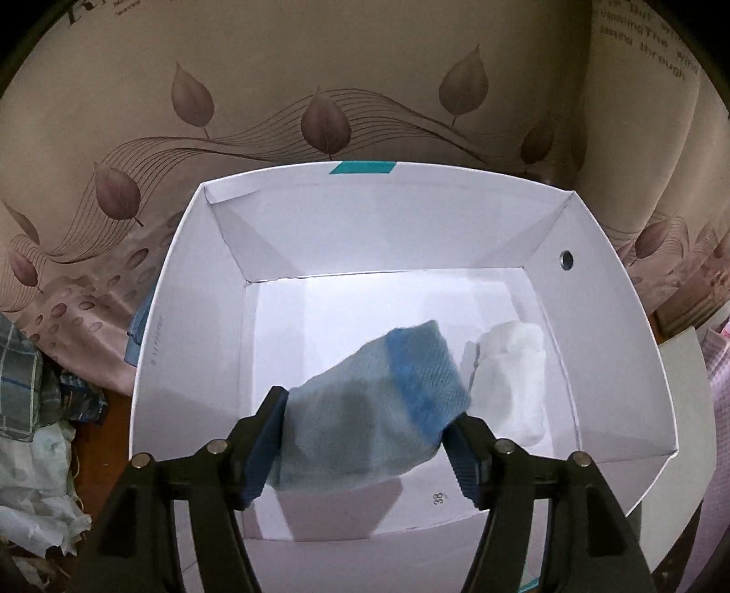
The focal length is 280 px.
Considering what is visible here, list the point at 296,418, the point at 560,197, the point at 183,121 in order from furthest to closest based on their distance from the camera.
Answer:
the point at 183,121
the point at 560,197
the point at 296,418

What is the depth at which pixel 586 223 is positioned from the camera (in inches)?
6.45

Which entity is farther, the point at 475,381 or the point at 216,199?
the point at 475,381

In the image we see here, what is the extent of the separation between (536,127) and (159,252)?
564mm

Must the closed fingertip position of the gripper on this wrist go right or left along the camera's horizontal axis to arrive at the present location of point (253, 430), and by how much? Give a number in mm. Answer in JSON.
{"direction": "left", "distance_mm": 35}

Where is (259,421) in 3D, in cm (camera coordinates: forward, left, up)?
(8.8, 3.5, -3.8)

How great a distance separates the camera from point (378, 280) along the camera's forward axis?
0.248 m

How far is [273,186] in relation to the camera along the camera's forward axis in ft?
0.533

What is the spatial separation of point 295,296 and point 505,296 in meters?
0.198

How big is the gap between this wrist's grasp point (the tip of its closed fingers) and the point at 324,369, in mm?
85

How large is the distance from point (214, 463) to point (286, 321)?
0.167 m

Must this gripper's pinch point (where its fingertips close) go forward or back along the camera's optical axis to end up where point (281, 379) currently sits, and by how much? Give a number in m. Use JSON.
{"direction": "forward", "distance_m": 0.075}

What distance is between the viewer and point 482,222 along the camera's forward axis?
206 mm

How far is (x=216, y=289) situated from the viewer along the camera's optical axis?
0.175 metres

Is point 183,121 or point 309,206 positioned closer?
point 309,206

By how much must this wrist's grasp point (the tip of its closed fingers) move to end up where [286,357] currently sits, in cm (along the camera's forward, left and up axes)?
(8.3, 5.8, 0.0)

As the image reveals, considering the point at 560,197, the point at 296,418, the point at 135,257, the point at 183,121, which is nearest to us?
the point at 296,418

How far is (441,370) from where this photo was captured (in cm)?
9.7

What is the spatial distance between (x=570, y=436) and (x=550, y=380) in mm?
59

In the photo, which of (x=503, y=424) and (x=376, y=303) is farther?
(x=376, y=303)

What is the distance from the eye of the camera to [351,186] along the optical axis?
0.171 meters

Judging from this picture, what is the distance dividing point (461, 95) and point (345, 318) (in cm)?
26.6

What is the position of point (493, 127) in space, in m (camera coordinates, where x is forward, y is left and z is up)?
(0.257, -0.162, 0.226)

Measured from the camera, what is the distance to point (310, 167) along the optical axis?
0.155 metres

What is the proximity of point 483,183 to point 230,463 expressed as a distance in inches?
8.42

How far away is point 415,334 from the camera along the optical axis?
10.5cm

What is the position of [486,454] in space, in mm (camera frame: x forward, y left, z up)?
(70, -38, -42)
